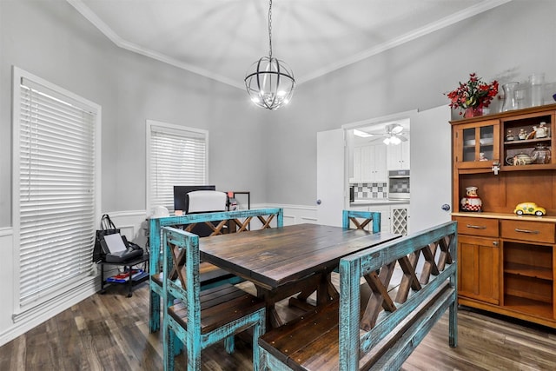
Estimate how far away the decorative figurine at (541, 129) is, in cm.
226.4
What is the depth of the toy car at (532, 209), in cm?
227.7
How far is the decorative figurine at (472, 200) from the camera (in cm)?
263.9
